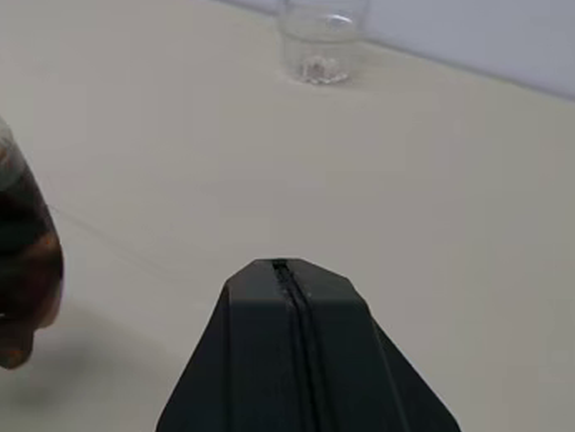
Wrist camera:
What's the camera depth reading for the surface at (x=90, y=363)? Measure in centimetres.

31.5

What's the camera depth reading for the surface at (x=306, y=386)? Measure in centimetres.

6.6

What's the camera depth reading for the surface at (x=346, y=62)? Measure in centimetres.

57.3

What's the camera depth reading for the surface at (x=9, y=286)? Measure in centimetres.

23.3

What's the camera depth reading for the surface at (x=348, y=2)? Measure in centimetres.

54.9

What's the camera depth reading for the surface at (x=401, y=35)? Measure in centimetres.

64.4

